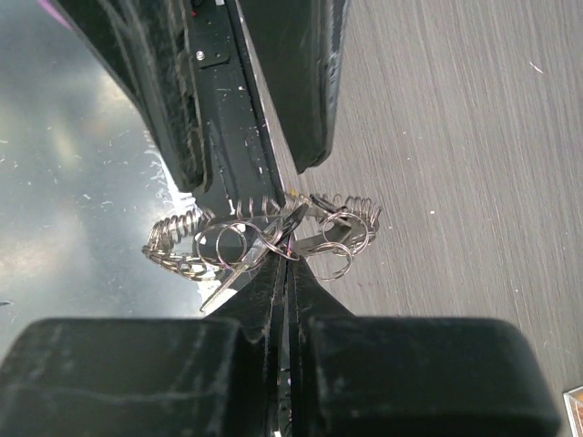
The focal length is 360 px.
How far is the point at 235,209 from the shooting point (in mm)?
458

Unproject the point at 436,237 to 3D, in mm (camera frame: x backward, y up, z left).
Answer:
(-487, -26, -197)

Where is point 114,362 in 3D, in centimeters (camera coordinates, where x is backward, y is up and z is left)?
(-3.2, -1.3, 1.6)

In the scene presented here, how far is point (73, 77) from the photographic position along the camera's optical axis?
427 millimetres

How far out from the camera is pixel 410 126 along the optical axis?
470 millimetres

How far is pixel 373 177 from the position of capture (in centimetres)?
47.2

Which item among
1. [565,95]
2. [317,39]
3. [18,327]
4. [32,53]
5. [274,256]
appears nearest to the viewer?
[317,39]

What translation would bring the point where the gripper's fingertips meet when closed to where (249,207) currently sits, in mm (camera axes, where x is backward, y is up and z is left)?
(-310, 32, 53)

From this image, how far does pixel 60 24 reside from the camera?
420mm

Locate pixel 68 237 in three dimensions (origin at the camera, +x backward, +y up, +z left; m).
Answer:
(-0.443, -0.024, 0.281)

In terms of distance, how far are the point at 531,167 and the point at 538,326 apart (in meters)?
0.231

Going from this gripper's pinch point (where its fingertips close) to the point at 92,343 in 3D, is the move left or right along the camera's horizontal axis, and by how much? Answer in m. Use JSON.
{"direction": "left", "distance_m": 0.016}

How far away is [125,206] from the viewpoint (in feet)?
1.463

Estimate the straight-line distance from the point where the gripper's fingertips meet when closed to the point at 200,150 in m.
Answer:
0.070

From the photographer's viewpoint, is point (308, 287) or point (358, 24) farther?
point (358, 24)

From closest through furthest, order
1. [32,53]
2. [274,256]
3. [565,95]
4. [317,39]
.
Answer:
[317,39] < [274,256] < [32,53] < [565,95]

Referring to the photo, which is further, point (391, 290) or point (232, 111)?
point (391, 290)

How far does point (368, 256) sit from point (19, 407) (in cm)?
47.0

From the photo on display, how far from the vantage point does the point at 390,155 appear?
0.471 m

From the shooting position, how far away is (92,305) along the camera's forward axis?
1.488 ft

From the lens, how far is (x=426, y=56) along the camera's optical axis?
18.25 inches

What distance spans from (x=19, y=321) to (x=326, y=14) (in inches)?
21.14

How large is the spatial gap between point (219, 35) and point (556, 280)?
1.871ft

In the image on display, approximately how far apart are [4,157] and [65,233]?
115 millimetres

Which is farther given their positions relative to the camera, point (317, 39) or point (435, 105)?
point (435, 105)

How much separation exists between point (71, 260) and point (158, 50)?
1.494ft

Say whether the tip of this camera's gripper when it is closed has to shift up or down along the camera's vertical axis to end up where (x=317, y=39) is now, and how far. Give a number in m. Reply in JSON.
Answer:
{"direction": "up", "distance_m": 0.064}
